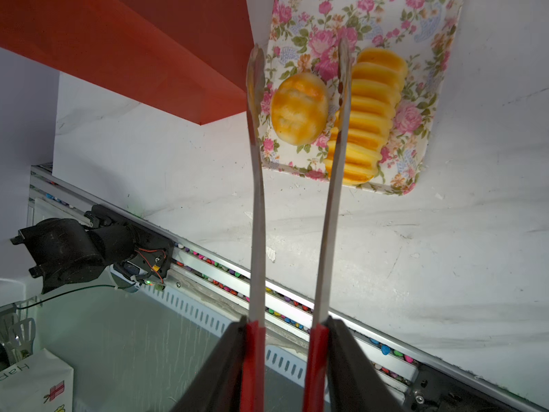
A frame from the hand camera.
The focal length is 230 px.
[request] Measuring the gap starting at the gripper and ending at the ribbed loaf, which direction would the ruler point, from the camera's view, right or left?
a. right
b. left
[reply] a.
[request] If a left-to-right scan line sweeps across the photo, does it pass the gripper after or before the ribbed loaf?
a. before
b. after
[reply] a.
